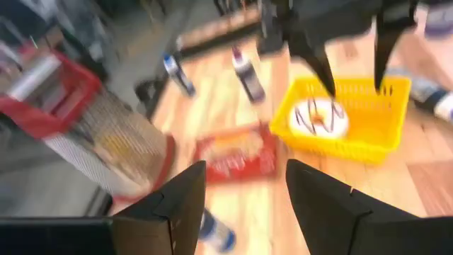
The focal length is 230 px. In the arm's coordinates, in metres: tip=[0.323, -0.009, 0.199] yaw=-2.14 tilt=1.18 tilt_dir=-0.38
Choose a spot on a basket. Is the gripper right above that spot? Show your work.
Basket: at (354, 121)
Where the gripper would land: below the image
Error right in the image ~ 0.103 m
Error up in the image ~ 0.187 m
Image right, in the arm's axes = (cos(yaw), sin(yaw)) = (cos(-2.14), sin(-2.14)) = (-0.539, -0.842)
Image up, in the arm's axes = (-sin(yaw), cos(yaw)) = (0.842, -0.539)
Move = error right * image right + error up * image up = 0.103 * (-0.539, -0.842) + 0.187 * (0.842, -0.539) = (0.102, -0.188) m
Target = tip + move = (0.323, -0.009) + (0.102, -0.188) = (0.425, -0.197) m
Distance to move = sqrt(0.102**2 + (-0.188)**2) = 0.214 m
Lined up (within 0.02 m)? 0.214 >= 0.02, so no
